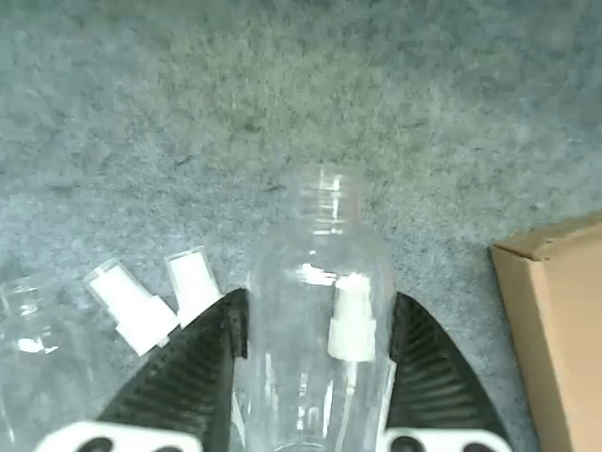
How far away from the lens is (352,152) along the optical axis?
0.610ft

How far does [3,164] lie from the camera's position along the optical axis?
19.1 centimetres

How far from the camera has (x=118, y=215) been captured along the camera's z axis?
0.19m

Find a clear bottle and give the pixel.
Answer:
(320,255)

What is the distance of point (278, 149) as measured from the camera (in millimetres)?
187

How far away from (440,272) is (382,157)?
5.8cm

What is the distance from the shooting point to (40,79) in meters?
0.18

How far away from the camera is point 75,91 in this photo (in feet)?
0.61

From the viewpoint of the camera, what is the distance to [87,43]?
0.18 m

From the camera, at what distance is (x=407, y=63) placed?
7.07 inches

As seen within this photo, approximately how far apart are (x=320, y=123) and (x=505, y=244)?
9.3cm

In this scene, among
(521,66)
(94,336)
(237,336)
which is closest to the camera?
(237,336)

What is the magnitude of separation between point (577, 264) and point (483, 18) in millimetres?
113

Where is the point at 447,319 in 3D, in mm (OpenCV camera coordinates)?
(62, 43, 195)

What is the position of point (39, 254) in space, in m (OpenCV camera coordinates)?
(-0.125, 0.013, 0.196)

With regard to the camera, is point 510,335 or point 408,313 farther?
point 510,335

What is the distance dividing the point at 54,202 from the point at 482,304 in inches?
7.85

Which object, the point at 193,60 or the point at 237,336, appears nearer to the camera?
the point at 237,336
